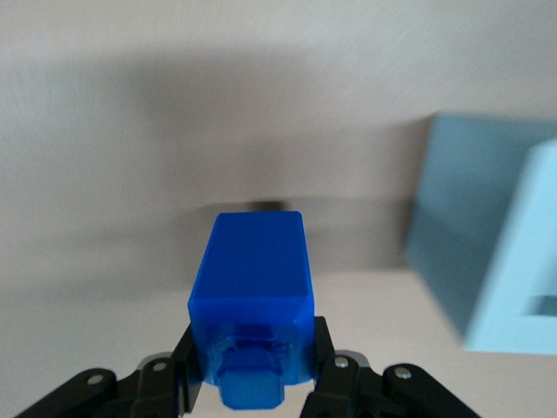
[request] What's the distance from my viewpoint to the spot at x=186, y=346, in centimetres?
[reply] It's about 12.3cm away.
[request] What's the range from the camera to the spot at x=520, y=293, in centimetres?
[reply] The camera is 13.0cm from the spot at x=520, y=293.
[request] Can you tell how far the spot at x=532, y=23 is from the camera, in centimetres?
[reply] Close to 16.7cm.
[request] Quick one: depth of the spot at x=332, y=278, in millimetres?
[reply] The camera is 223mm from the spot at x=332, y=278.
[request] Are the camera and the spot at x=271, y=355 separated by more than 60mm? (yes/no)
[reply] yes
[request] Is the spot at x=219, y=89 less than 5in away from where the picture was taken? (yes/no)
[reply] no
